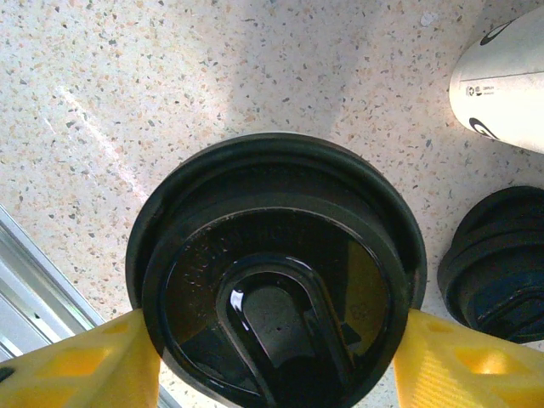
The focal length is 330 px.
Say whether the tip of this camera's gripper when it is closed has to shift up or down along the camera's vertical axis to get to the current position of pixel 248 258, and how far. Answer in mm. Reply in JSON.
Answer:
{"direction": "up", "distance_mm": 22}

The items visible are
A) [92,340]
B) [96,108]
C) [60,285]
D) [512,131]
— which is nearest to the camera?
[92,340]

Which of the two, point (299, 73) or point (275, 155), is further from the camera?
point (299, 73)

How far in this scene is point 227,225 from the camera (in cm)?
7.9

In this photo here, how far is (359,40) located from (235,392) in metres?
0.19

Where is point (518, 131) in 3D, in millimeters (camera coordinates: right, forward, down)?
(115, 154, -36)

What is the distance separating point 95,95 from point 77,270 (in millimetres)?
115

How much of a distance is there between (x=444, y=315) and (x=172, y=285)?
242 millimetres

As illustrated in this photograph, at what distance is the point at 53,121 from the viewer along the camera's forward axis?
194 millimetres

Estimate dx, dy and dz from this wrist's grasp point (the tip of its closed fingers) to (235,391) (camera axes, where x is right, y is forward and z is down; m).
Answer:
(-0.013, 0.003, 0.019)

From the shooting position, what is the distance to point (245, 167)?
3.44 inches

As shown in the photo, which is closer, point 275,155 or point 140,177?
point 275,155

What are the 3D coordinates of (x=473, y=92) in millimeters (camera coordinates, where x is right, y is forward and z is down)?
(109, 179, -63)

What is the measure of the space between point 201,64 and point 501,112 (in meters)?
0.16

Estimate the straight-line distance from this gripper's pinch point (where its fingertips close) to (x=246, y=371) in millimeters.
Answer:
15

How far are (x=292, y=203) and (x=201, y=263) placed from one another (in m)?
0.03

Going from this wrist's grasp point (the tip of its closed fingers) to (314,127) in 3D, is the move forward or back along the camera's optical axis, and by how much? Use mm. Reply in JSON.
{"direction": "forward", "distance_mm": 114}

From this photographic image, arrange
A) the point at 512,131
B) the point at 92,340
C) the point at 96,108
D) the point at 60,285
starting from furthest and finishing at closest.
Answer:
1. the point at 60,285
2. the point at 96,108
3. the point at 512,131
4. the point at 92,340

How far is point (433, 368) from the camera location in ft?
0.24

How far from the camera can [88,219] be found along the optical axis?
0.21 meters

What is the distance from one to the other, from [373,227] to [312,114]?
0.14m

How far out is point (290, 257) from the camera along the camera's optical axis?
82mm

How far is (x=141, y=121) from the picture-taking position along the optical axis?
198 mm

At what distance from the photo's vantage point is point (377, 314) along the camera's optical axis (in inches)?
3.42

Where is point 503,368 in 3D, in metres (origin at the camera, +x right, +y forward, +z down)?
(0.048, 0.068, 0.033)

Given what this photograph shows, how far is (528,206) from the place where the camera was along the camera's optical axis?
218 millimetres
